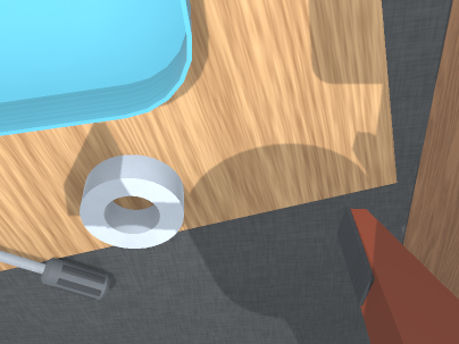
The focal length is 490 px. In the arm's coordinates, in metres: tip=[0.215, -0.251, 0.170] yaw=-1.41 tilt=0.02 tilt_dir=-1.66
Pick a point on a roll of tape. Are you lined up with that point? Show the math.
Roll of tape: pixel (133, 182)
Where the gripper would land: (153, 15)
Offset right in the image ≈ -0.009 m
Offset up in the image ≈ -0.090 m
Image right, in the arm's axes = (cos(yaw), sin(yaw)) = (cos(-1.41), sin(-1.41)) = (0.160, -0.987)
Image up, in the arm's axes = (-sin(yaw), cos(yaw)) = (0.987, 0.160)
Move = offset right × image right + offset up × image up = -0.009 × (0.160, -0.987) + (-0.090) × (0.987, 0.160) = (-0.090, -0.006) m
Target = tip + move = (0.215, -0.251) + (-0.090, -0.006) = (0.125, -0.257) m
Distance to move = √((-0.090)² + (-0.006)²) = 0.090 m
Lined up (within 0.02 m)? 0.090 ≥ 0.02, so no
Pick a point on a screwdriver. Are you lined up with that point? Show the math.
Screwdriver: pixel (50, 271)
Where the gripper would land: (153, 15)
Offset right in the image ≈ -0.066 m
Offset up in the image ≈ -0.178 m
Image right, in the arm's axes = (cos(yaw), sin(yaw)) = (cos(-1.41), sin(-1.41)) = (0.160, -0.987)
Image up, in the arm's axes = (-sin(yaw), cos(yaw)) = (0.987, 0.160)
Move = offset right × image right + offset up × image up = -0.066 × (0.160, -0.987) + (-0.178) × (0.987, 0.160) = (-0.186, 0.037) m
Target = tip + move = (0.215, -0.251) + (-0.186, 0.037) = (0.029, -0.214) m
Distance to move = √((-0.186)² + 0.037²) = 0.190 m
Lined up (within 0.02 m)? 0.190 ≥ 0.02, so no
